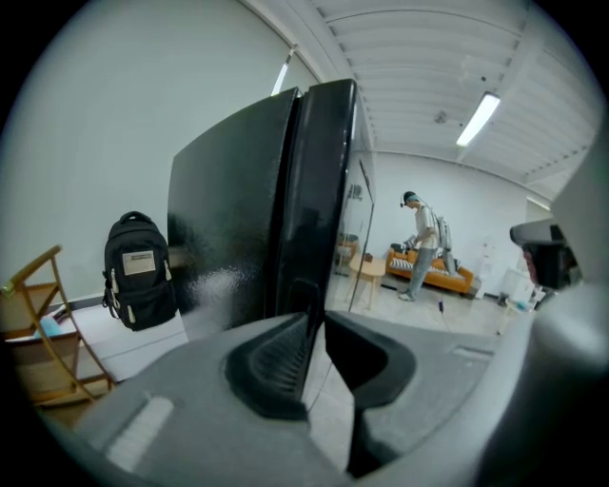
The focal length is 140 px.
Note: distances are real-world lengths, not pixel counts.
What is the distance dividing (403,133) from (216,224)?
11.194 ft

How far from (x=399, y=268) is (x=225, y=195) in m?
2.633

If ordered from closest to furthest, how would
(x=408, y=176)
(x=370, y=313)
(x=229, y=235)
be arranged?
(x=229, y=235)
(x=370, y=313)
(x=408, y=176)

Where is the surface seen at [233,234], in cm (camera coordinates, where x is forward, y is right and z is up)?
(12.0, -6.9, 0.7)

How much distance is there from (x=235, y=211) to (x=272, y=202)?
0.128 feet

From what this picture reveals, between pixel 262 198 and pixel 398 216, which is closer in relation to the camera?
pixel 262 198

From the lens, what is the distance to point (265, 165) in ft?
0.356

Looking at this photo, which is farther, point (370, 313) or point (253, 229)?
point (370, 313)

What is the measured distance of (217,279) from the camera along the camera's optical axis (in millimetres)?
132

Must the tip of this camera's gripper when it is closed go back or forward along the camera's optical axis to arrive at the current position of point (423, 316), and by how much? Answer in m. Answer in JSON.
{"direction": "forward", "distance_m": 1.222}

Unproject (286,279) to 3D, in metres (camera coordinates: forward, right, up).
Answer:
(0.110, -0.018, -0.029)

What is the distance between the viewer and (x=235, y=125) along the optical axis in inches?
4.28

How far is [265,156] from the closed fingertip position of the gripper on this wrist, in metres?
0.136

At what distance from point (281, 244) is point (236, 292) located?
0.070 metres

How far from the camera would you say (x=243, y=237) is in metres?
0.117

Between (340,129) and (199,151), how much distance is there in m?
0.173

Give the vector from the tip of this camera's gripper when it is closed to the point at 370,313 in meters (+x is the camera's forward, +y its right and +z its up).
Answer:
(1.265, 0.632, -0.705)

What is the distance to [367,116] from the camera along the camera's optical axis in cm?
194.2

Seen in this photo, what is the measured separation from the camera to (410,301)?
5.290 feet

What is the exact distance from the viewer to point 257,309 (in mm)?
120

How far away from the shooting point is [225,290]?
0.427 feet

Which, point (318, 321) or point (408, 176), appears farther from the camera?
point (408, 176)

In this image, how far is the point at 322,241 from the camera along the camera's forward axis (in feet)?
0.332

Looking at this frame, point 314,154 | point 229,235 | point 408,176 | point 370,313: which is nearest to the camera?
point 314,154

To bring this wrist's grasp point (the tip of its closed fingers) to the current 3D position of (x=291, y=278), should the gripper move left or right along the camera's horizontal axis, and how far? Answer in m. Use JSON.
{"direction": "left", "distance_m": 0.023}

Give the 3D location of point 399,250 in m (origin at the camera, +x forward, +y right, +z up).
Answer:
(2.679, 1.820, -0.170)

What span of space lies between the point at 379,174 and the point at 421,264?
215.6 centimetres
